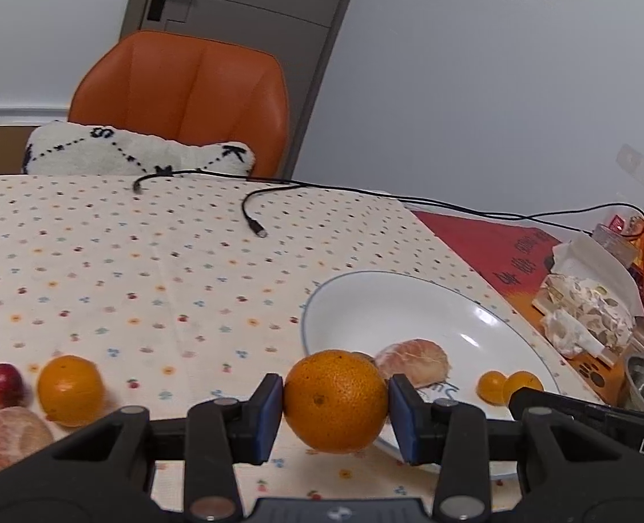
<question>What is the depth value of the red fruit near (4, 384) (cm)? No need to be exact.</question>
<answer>17</answer>
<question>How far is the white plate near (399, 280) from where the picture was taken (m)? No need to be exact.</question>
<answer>0.36</answer>
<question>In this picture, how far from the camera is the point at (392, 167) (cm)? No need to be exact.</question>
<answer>141</answer>
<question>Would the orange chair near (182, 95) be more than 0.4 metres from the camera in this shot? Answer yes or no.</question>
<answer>Yes</answer>
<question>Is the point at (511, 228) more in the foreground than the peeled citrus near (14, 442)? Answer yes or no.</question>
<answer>No</answer>
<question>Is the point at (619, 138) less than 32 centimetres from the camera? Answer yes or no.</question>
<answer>No</answer>
